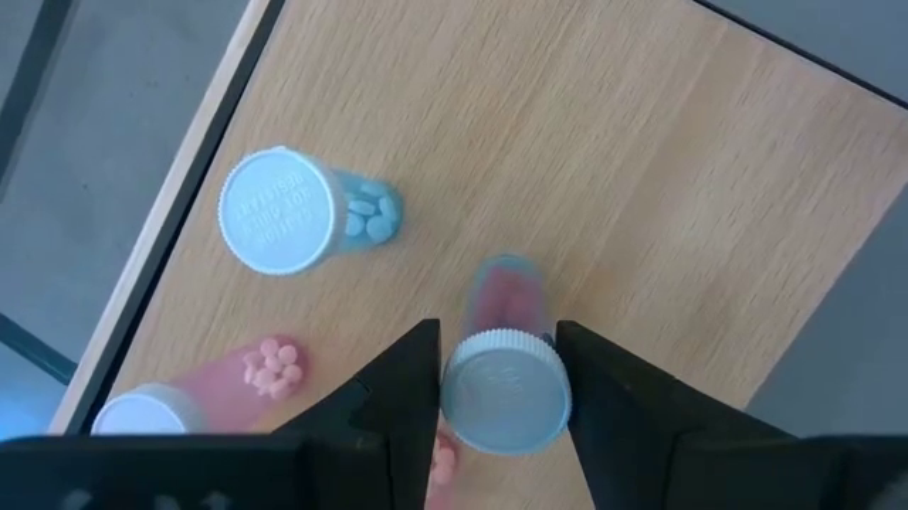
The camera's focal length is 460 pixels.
### To stack the white cap @ (505, 384) on top of the pink bottle @ (219, 397), which way across the picture must the white cap @ (505, 384) be moved, left or right?
left

### Suppose the white cap @ (505, 384) is pushed on its left side, camera view. Does it slide toward the pink bottle @ (219, 397)?
no

